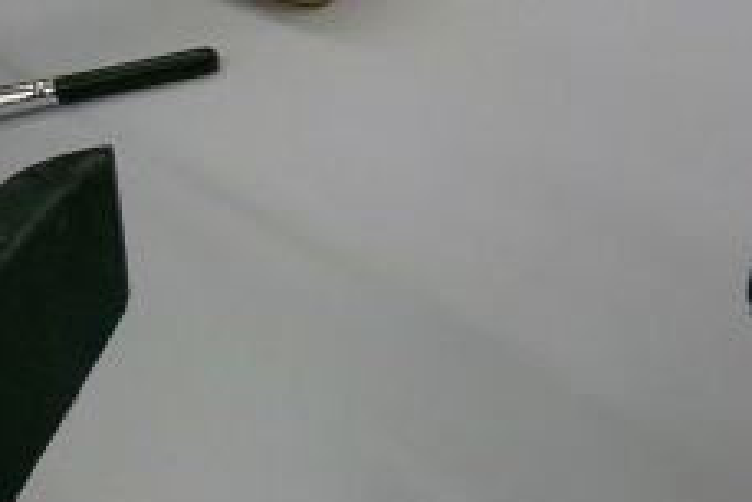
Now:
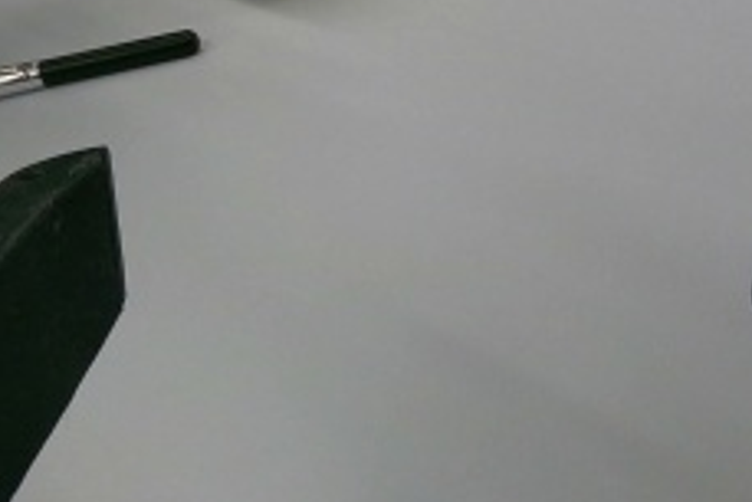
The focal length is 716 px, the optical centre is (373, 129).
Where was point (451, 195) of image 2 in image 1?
[480, 230]
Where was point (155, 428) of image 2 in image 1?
[178, 477]
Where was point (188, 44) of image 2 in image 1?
[208, 62]
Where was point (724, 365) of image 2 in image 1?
out of view
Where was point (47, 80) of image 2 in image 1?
[64, 97]
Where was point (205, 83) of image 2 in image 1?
[225, 101]
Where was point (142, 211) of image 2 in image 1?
[162, 240]
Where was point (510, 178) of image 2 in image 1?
[541, 214]
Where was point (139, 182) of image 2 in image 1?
[158, 208]
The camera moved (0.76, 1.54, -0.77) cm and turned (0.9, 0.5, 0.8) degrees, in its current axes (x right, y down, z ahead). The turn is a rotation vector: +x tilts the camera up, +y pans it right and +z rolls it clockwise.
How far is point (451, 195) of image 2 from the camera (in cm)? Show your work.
Match in image 1: (480, 230)
Lens distortion: small
With the camera's turn undone = (480, 230) rotated by (-0.9, -0.5, -0.8) degrees = (475, 240)
Parallax in y = 240 - 195 = 45 px
Pixels from centre = 240 - 129 = 111 px
Depth = (focal length * move down - pixels from centre * move ahead) / parallax = (716 * 1.54 - 111 * (-0.77)) / 45 = (1102.64 - (-85.47)) / 45 = 1188.11 / 45 = 26.4 cm
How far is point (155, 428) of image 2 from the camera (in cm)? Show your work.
Match in image 1: (178, 477)
Lens distortion: small
With the camera's turn undone = (178, 477) rotated by (-0.9, -0.5, -0.8) degrees = (175, 495)
Parallax in y = 495 - 428 = 67 px
Pixels from centre = 495 - 129 = 366 px
Depth = (focal length * move down - pixels from centre * move ahead) / parallax = (716 * 1.54 - 366 * (-0.77)) / 67 = (1102.64 - (-281.82)) / 67 = 1384.46 / 67 = 20.7 cm
